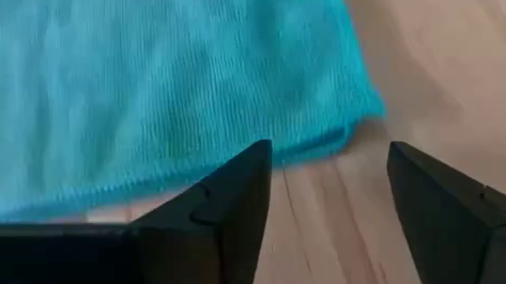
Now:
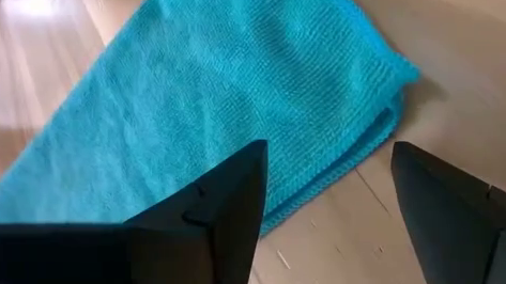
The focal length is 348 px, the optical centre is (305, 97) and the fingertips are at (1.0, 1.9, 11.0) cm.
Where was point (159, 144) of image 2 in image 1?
[86, 58]
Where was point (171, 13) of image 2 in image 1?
out of view
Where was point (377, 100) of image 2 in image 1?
[336, 117]
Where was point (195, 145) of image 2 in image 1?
[129, 78]
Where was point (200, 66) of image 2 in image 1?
[173, 4]
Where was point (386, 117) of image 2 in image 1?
[337, 135]
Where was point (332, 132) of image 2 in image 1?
[279, 126]
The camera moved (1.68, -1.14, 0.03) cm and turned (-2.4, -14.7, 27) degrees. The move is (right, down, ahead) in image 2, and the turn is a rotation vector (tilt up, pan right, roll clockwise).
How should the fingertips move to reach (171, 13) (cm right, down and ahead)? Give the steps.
In image 1: out of view, so can't triangulate
Depth by eye ≈ 18.2 cm
Right of the camera = (x − centre x) × depth ÷ focal length = (171 − 305) × 18.2 ÷ 348 = -7.0 cm
Down from the camera = (y − centre y) × depth ÷ focal length = (13 − 97) × 18.2 ÷ 348 = -4.4 cm
Offset = (right, down, depth) − fingertips = (-7.0, -4.4, 18.2) − (1.0, 1.9, 11.0) = (-8.0, -6.3, 7.2) cm
Would the fingertips close on that exact spot? no
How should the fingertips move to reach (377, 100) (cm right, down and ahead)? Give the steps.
In image 1: (336, 117)
Lens distortion: small
Corrected for the turn = (336, 117) rotated by (2.4, 14.7, -27) degrees = (429, 65)
Shift in x = 429 − 377 = 52 px
Pixels from centre = 429 − 305 = 124 px
Depth = (focal length × move right − pixels from centre × move ahead) ÷ shift = (348 × 1.68 − 124 × 0.03) ÷ 52 = (584.64 − 3.72) ÷ 52 = 580.92 ÷ 52 = 11.2 cm
Right of the camera = (x − centre x) × depth ÷ focal length = (377 − 305) × 11.2 ÷ 348 = 2.3 cm
Down from the camera = (y − centre y) × depth ÷ focal length = (100 − 97) × 11.2 ÷ 348 = 0.1 cm
Offset = (right, down, depth) − fingertips = (2.3, 0.1, 11.2) − (1.0, 1.9, 11.0) = (1.3, -1.8, 0.2) cm
Would the fingertips close on that exact spot? maybe
